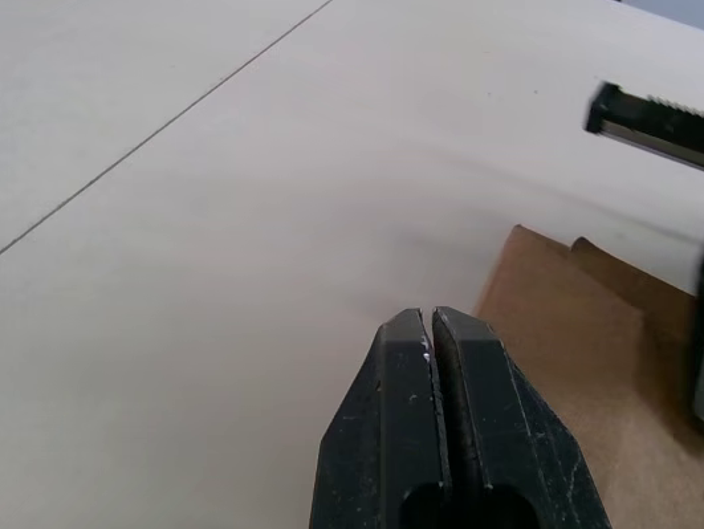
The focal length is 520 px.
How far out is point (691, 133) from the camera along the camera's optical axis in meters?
0.138

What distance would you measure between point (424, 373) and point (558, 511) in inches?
0.93

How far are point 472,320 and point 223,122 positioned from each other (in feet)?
0.700

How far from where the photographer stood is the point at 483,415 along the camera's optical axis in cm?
6.2

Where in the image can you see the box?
(576, 352)

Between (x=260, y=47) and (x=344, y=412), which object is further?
(x=260, y=47)

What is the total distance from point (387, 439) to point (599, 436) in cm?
5.6

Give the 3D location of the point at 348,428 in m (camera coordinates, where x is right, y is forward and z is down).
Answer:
(-0.001, 0.067, 0.021)

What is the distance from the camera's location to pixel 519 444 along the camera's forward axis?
5.9 cm

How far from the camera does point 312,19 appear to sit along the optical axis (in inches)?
14.63

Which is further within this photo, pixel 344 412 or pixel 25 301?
pixel 25 301

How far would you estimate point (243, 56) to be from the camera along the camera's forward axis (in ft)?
1.035

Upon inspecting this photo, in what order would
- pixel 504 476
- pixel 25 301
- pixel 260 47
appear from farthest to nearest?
pixel 260 47, pixel 25 301, pixel 504 476

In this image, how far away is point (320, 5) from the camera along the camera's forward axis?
394 mm

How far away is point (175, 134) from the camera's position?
0.250 m

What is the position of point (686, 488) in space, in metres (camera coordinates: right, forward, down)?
(0.062, 0.092, 0.041)

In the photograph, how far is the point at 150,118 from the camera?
0.255 meters

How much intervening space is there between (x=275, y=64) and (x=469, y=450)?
0.968 ft
